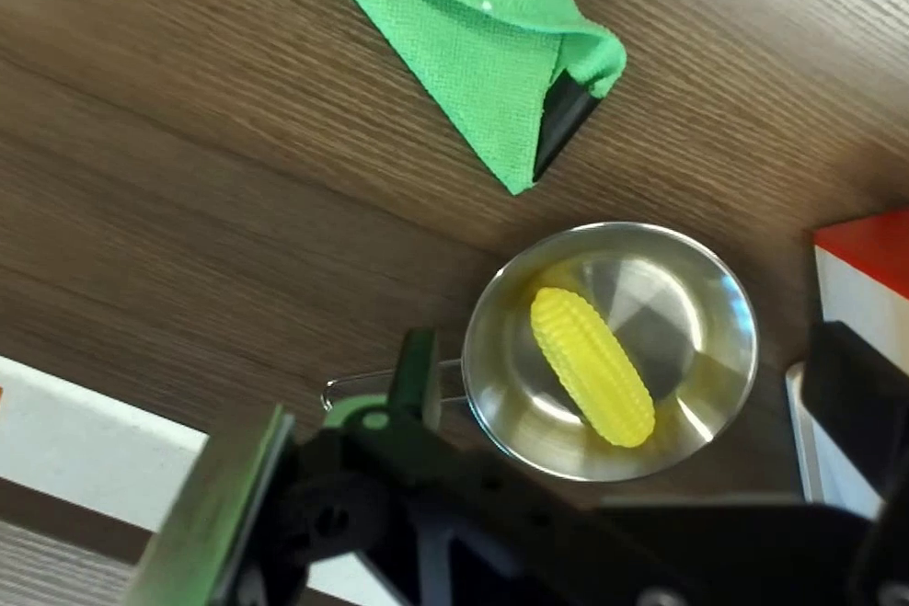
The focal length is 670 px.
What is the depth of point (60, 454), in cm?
36.4
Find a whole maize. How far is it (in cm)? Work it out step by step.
Position in the image: (592, 367)
Edges: (537, 277), (641, 446)
Span in the image = √((641 - 537)² + (446 - 277)²) = 198 px
Actual span ≈ 9.8 cm
Depth = focal length · actual span / span in the image = 670 · 9.8 / 198 = 33.2 cm
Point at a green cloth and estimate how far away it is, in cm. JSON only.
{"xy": [474, 50], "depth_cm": 28.4}
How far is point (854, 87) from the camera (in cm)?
29.2
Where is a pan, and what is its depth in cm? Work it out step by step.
Position in the image: (673, 348)
Edges: (462, 352), (758, 352)
Span in the image = 758 - 462 = 296 px
Actual span ≈ 14.0 cm
Depth = focal length · actual span / span in the image = 670 · 14.0 / 296 = 31.7 cm
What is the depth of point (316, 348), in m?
0.34
